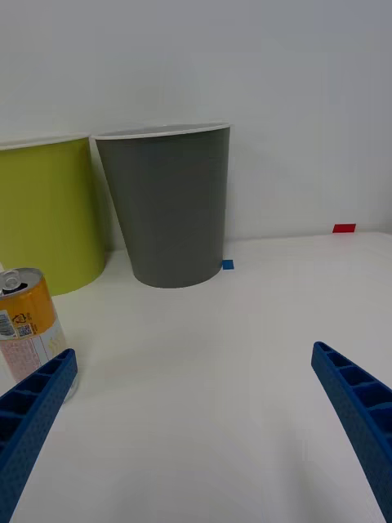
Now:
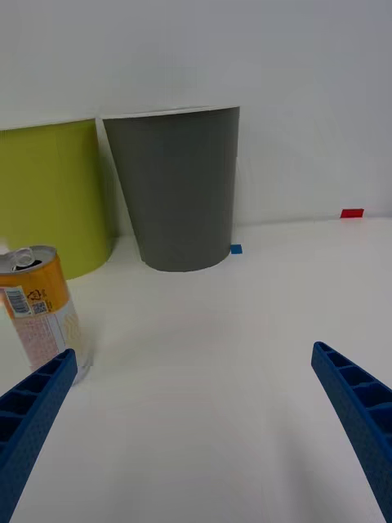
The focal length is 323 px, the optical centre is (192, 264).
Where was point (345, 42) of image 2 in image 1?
[334, 64]
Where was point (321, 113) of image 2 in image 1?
[312, 131]
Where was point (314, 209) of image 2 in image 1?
[306, 224]
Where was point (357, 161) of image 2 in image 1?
[348, 178]
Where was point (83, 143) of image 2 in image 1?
[76, 161]
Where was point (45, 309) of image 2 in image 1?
[30, 331]
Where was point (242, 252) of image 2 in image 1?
[234, 267]
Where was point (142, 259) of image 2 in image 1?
[134, 274]
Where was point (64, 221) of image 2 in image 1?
[56, 237]
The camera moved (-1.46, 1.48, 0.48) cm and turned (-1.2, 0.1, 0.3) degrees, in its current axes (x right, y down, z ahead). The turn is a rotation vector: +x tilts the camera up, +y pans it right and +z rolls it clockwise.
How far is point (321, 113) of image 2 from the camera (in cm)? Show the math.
In image 1: (312, 131)
Lens distortion: small
Corrected for the turn = (312, 131) rotated by (1.2, -0.1, -0.3) degrees = (312, 122)
Disparity in x = 312 - 321 = -9 px, too small to triangulate
Depth ~ 55.9 cm
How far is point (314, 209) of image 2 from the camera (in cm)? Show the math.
In image 1: (306, 224)
Lens distortion: small
Corrected for the turn = (306, 224) rotated by (1.2, -0.1, -0.3) degrees = (305, 217)
Disparity in x = 305 - 314 = -9 px, too small to triangulate
Depth ~ 64.2 cm
